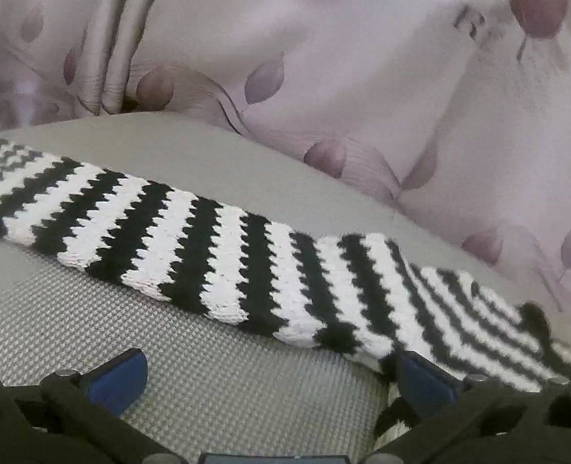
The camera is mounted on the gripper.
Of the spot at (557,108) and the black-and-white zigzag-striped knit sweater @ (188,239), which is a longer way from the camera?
the spot at (557,108)
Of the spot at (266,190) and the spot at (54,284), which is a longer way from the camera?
the spot at (266,190)
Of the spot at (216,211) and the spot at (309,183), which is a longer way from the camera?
the spot at (309,183)
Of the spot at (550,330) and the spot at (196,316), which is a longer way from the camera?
the spot at (550,330)
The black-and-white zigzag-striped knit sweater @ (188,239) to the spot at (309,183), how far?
258 millimetres
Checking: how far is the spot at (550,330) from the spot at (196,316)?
463 millimetres
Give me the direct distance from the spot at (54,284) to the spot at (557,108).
574 millimetres
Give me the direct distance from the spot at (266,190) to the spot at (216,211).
109 millimetres
